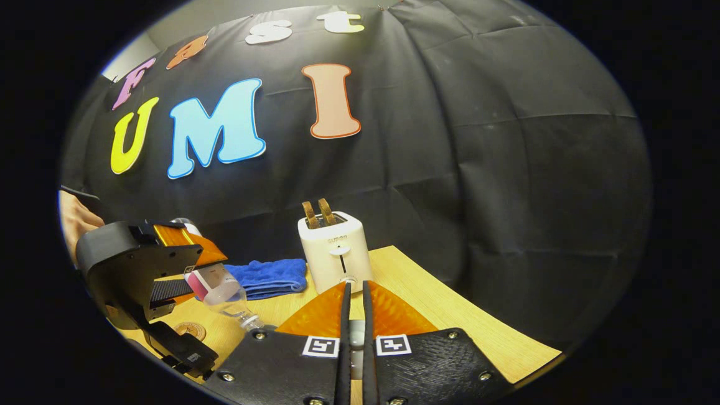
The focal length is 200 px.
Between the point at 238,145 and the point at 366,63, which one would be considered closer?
the point at 238,145

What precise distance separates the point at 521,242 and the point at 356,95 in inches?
26.93

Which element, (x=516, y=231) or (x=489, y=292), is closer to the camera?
(x=516, y=231)

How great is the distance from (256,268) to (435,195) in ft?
1.828

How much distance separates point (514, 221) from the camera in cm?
36.7

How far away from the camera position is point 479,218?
0.446 meters

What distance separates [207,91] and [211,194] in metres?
0.401

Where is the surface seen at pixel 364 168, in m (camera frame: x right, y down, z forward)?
(0.014, -0.115, 0.593)

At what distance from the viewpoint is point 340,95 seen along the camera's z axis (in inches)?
21.70

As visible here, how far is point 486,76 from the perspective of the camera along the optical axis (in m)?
0.363

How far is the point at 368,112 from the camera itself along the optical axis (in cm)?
58.5

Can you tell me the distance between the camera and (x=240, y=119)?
0.451 meters

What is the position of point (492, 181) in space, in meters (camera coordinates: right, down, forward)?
(0.329, -0.058, 0.412)

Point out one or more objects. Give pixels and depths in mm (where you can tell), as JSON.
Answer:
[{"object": "bottle", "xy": [220, 287]}, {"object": "wooden table", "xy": [452, 318], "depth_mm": 229}, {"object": "folded blue towel", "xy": [266, 277], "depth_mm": 410}, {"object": "white toaster", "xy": [335, 250], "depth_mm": 337}, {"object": "pale teapot lid", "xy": [356, 336]}]

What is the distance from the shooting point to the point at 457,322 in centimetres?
21.7

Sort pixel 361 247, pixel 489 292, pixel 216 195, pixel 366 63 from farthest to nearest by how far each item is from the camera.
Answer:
pixel 366 63 → pixel 216 195 → pixel 489 292 → pixel 361 247

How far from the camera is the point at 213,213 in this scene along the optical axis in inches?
17.81

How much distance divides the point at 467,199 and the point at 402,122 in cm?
33.1
